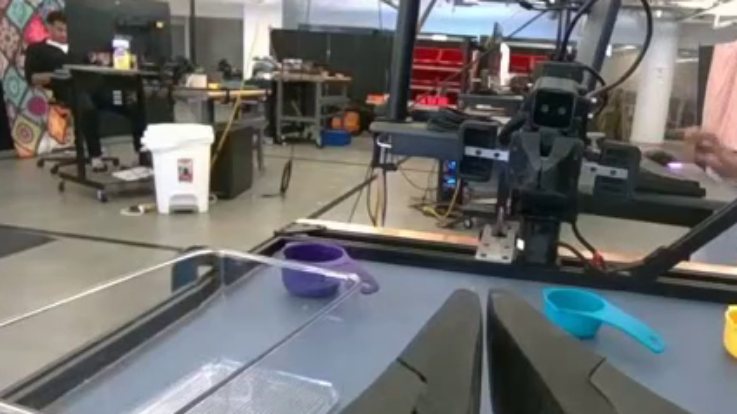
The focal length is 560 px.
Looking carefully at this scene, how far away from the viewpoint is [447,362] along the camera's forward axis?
0.07 meters

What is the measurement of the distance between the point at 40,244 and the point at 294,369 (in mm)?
3555

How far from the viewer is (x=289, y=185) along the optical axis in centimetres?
514.5

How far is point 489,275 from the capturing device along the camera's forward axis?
2.444 ft

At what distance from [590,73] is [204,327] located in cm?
51.9

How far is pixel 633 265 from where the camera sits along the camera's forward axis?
724mm

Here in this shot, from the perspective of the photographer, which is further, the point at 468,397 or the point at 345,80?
the point at 345,80

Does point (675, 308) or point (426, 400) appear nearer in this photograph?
point (426, 400)

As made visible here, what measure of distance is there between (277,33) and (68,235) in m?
2.77

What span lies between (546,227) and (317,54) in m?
5.15

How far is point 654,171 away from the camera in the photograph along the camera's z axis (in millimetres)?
1105

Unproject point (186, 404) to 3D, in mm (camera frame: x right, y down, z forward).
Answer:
(-138, 152, 447)

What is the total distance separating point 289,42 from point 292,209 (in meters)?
1.98

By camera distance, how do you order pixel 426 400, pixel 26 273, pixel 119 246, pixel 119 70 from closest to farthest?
pixel 426 400 → pixel 26 273 → pixel 119 246 → pixel 119 70

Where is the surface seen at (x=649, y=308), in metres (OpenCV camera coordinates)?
(0.341, 0.124, 0.646)

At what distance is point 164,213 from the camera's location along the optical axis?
4.23m

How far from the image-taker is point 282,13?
556.2 cm

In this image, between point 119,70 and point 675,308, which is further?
point 119,70

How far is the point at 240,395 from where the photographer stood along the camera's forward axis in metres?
0.46

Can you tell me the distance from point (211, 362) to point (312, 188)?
463.6cm

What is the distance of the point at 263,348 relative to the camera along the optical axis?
53.5 cm

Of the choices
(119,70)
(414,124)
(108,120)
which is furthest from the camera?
(108,120)

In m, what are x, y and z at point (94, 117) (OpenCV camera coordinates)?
(-2.089, -0.689, 4.592)
